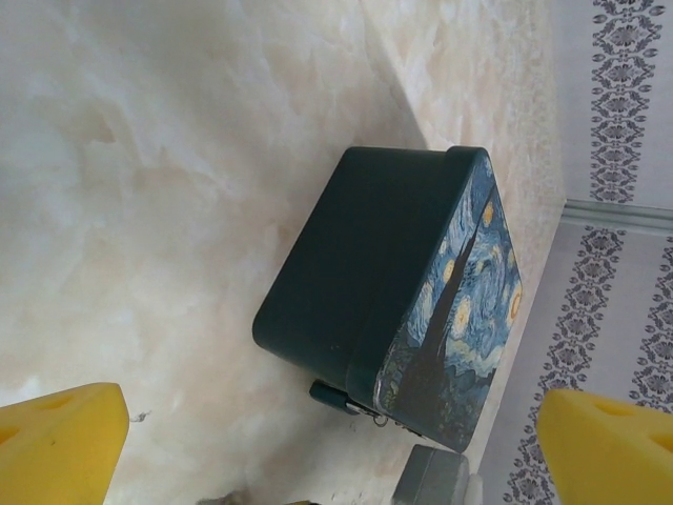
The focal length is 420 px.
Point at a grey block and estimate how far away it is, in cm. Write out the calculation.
Pixel: (435, 476)
Edge pixels: (403, 474), (466, 487)
Size in the image = √((466 - 403)² + (487 - 474)²) = 64 px
Actual size ≈ 2.5 cm
Distance from the camera = focal length × actual size / size in the image = 420 × 2.5 / 64 = 16.4 cm
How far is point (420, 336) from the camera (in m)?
0.177
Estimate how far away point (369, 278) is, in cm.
18.1
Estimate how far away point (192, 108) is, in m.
0.155
